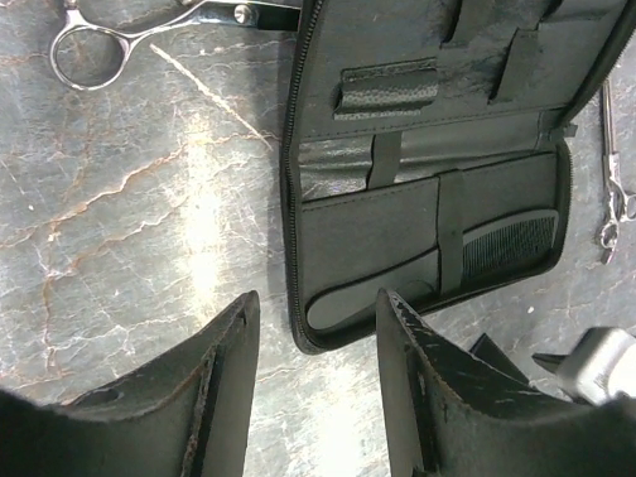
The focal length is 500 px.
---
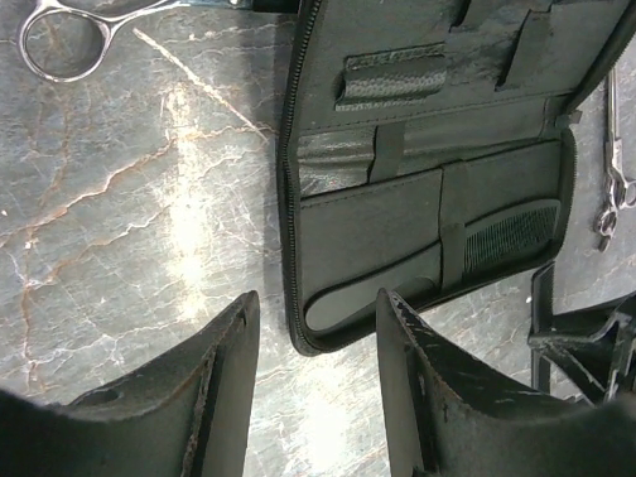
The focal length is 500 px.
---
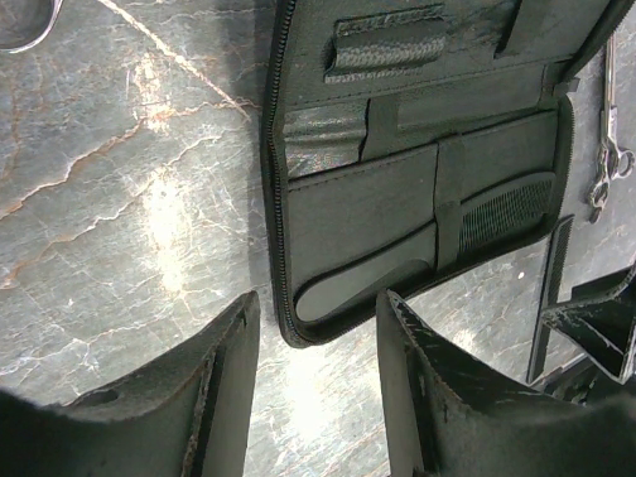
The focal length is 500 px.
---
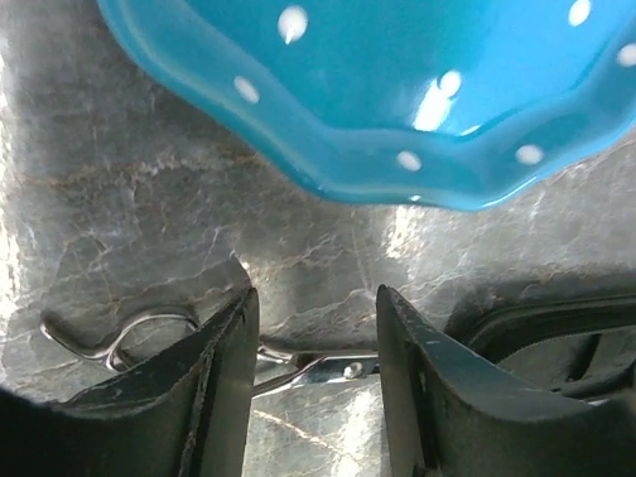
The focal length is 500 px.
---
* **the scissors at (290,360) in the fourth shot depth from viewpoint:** 170 mm.
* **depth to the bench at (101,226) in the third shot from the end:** 194 mm.
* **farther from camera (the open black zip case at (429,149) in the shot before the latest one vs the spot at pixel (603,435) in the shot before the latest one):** The open black zip case at (429,149) in the shot before the latest one.
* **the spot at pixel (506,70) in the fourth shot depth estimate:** 141 mm.
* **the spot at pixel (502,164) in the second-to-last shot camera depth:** 293 mm.
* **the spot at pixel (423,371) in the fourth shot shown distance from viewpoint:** 87 mm.
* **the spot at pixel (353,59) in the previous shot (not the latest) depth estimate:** 187 mm.
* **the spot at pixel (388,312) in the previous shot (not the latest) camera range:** 123 mm.
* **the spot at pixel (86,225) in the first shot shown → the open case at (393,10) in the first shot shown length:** 157 mm.
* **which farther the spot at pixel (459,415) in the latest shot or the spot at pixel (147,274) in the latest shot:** The spot at pixel (147,274) in the latest shot.
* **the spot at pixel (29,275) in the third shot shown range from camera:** 171 mm.
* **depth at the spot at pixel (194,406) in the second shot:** 75 mm.
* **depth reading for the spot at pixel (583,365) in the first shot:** 244 mm.
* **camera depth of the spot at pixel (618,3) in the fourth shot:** 146 mm.
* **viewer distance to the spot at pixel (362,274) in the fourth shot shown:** 167 mm.
